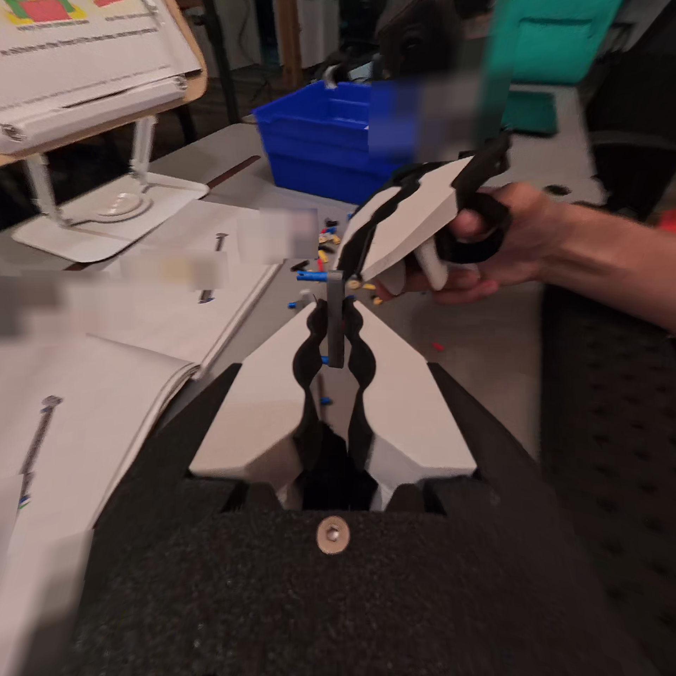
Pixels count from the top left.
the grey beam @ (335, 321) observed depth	0.142 metres.
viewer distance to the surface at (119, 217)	0.398 metres.
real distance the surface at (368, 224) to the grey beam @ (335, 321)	0.063 metres.
